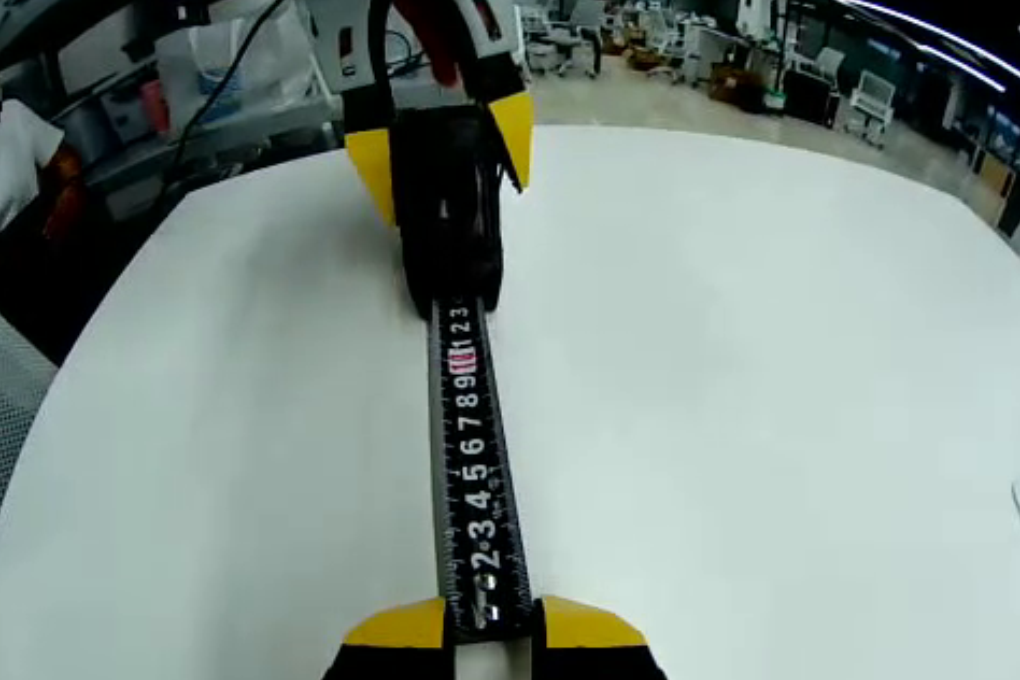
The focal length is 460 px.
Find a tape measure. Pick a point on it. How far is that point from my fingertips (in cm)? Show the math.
Where the fingertips would meet: pixel (517, 594), depth ≈ 12.5 cm
Tape measure: pixel (483, 571), depth ≈ 12.2 cm
Forward = object depth − fingertip depth = 12.2 − 12.5 = -0.3 cm
Right of the fingertips ≈ -1.0 cm
Down from the fingertips ≈ -0.9 cm
Straight-line distance = √(forward² + right² + down²) = √((-0.3)² + (-1.0)² + (-0.9)²) = 1.4 cm
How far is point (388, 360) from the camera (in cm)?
19.4
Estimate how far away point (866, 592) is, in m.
0.116
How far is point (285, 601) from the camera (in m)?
0.125
